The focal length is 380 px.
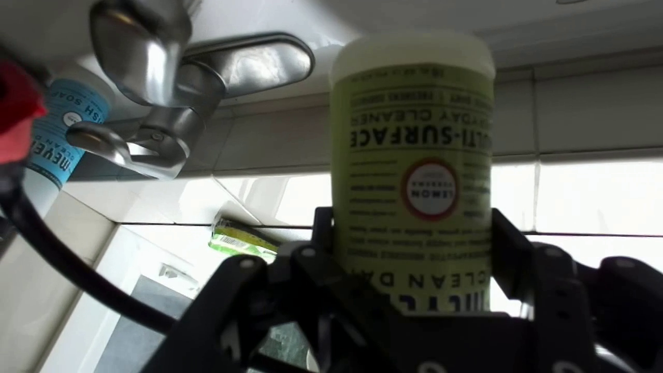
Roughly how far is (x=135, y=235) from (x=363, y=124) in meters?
0.611

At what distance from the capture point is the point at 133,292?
0.652 meters

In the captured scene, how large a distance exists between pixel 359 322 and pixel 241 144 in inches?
14.20

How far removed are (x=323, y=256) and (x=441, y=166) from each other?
50mm

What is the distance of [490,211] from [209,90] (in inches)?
12.50

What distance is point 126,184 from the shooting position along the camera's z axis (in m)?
0.472

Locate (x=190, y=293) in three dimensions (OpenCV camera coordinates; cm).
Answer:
(-28.6, 21.0, 75.4)

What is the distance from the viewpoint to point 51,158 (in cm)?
38.5

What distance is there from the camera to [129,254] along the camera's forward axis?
63.7 centimetres

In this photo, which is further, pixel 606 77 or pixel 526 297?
pixel 606 77

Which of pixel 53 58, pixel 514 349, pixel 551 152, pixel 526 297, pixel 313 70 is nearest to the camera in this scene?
pixel 514 349

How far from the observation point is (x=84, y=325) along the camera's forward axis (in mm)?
580

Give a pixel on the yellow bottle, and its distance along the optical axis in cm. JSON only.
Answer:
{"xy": [415, 150], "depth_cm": 13.0}

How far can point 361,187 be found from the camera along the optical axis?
5.38 inches

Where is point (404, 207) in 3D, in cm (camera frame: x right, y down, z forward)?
(2.4, 0.7, 12.9)

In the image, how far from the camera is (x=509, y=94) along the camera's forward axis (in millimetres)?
310

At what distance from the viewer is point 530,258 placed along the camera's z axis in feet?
0.398

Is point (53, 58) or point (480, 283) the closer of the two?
point (480, 283)
